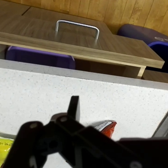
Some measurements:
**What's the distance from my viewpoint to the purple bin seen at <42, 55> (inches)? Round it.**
I'd estimate 19 in.

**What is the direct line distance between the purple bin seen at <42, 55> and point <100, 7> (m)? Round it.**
0.68 m or so.

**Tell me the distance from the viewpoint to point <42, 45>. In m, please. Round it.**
Close to 0.37 m.

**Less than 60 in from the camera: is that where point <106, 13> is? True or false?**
True

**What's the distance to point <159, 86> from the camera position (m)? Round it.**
It's roughly 0.41 m from the lens.

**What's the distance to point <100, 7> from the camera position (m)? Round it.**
Maybe 1.00 m.

